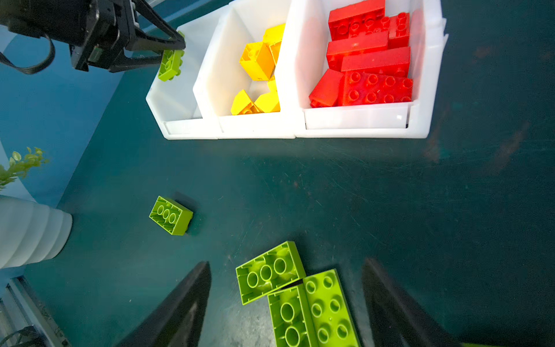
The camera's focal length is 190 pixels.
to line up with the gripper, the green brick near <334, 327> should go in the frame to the left.
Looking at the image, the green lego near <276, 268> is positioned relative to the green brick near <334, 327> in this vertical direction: up.
